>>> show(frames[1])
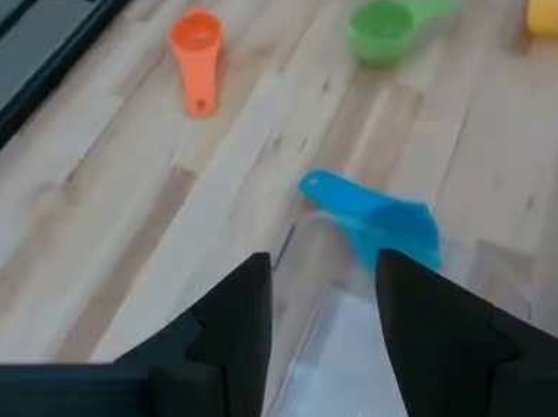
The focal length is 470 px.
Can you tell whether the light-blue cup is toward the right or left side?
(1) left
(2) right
(2) right

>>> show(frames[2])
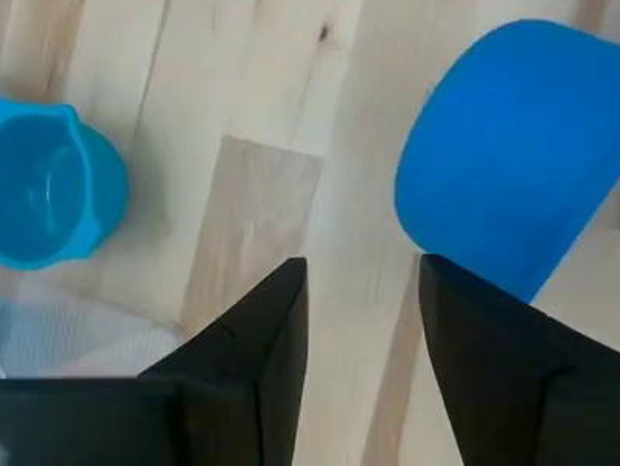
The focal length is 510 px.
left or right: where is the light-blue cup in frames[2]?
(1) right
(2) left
(2) left

